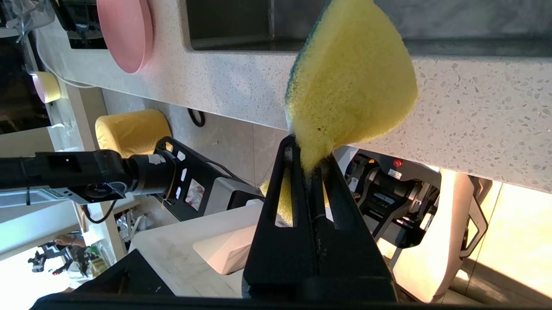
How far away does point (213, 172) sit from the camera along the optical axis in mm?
563

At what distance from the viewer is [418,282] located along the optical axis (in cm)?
100.0

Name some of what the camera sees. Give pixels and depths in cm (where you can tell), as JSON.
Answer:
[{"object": "pink plate", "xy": [124, 32], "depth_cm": 57.9}, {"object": "yellow sponge", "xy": [349, 86]}]

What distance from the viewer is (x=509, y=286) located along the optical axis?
102.6 centimetres

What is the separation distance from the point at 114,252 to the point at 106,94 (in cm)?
246.8

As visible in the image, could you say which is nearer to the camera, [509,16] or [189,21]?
[509,16]

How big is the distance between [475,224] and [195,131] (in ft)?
6.068

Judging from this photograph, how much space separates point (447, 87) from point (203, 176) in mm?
462

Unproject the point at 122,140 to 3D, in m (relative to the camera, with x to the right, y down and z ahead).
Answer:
(-1.168, -0.121, 2.095)

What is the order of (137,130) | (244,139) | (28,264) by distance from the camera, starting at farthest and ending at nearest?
(28,264) → (137,130) → (244,139)

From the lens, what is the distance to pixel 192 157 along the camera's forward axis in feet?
1.986

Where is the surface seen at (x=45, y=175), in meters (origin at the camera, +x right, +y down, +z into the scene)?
(-0.338, 0.028, 0.404)

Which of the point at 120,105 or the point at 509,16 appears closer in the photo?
the point at 509,16

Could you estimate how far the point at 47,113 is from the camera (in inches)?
48.30

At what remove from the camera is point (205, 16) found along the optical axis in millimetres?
485

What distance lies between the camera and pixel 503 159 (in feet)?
0.749

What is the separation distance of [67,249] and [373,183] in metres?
4.519

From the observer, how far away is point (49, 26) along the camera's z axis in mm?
924
